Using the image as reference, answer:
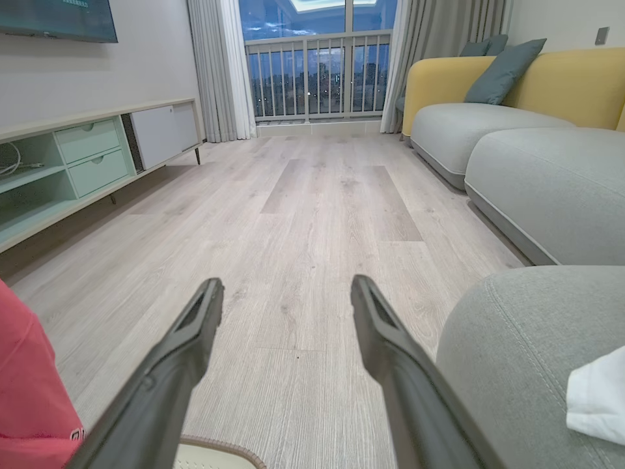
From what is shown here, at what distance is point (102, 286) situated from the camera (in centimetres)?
110.2

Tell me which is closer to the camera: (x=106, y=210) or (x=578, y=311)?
(x=578, y=311)

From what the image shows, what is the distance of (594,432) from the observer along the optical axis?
26.1cm

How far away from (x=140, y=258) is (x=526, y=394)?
51.88 inches

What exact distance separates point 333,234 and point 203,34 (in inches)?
120.14

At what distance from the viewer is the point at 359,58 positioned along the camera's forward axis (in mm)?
3869

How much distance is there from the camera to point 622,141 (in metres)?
1.14

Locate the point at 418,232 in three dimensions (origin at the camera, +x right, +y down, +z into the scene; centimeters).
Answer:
(44.9, -0.4, 142.4)

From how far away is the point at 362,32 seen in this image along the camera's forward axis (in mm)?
3748

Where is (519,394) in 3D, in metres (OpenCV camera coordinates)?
(0.208, 0.162, 0.341)

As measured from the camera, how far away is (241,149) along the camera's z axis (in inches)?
130.64

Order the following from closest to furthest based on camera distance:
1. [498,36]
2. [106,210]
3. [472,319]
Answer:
[472,319] → [106,210] → [498,36]

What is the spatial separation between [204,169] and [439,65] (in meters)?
2.09

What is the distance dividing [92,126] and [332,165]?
1.64m

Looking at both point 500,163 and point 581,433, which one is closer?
point 581,433

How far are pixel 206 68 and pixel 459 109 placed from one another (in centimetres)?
263.9

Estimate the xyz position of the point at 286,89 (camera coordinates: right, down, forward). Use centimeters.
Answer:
(-32.4, -177.2, 397.2)

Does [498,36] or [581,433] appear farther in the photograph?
[498,36]

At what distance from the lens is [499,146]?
1383 millimetres

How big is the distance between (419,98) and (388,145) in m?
0.47

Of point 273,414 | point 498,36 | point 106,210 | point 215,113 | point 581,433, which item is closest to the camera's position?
point 581,433

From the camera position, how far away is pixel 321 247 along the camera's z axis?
1.33 meters

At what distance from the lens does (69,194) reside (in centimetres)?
136.9
